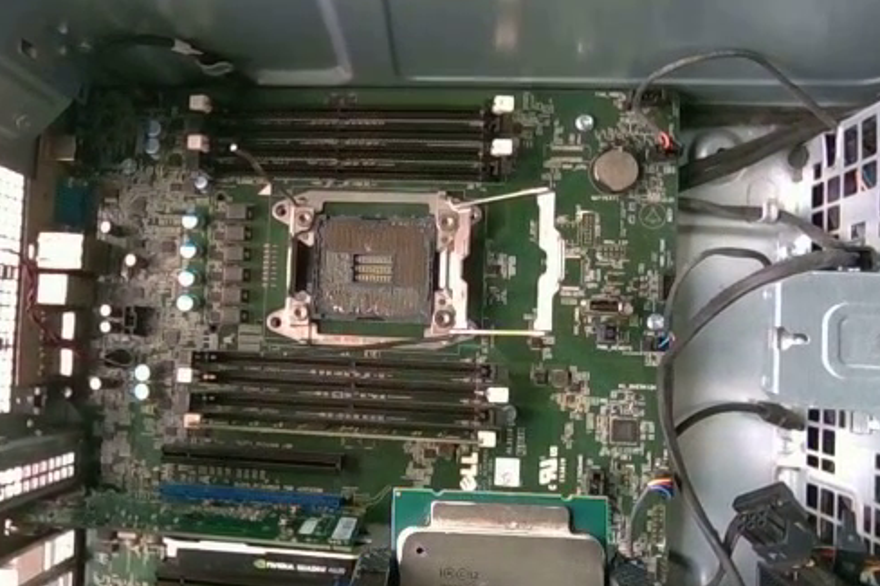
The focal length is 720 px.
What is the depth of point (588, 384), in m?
0.339
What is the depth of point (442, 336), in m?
0.345
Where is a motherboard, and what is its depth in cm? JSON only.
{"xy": [368, 293], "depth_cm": 35.1}
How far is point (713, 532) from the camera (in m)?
0.313
